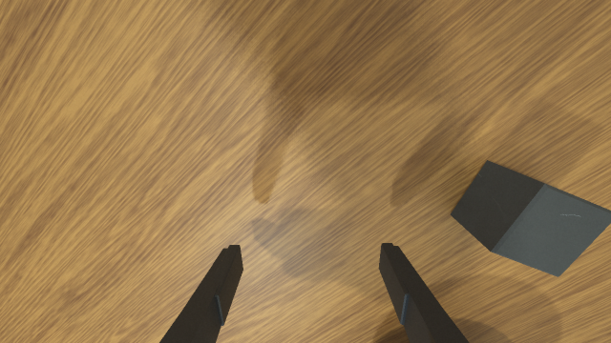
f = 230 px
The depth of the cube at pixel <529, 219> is 10 centimetres.
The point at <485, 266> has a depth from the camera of 15 centimetres.
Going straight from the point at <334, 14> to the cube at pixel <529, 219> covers 12 centimetres.
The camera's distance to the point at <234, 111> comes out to 13 centimetres.
